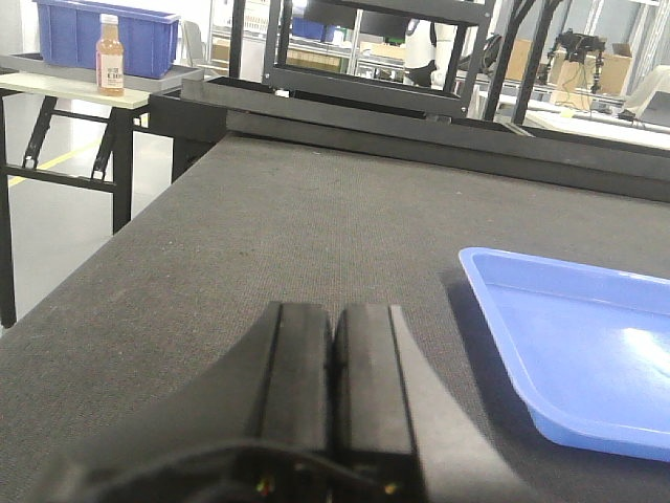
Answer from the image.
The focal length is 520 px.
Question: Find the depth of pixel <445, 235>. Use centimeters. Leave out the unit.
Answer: 63.3

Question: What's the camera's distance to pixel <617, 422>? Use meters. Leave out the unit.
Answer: 0.344

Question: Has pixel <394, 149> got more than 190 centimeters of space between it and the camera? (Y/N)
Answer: N

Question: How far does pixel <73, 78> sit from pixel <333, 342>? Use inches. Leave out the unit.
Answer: 53.7

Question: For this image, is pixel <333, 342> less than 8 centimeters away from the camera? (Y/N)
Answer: N

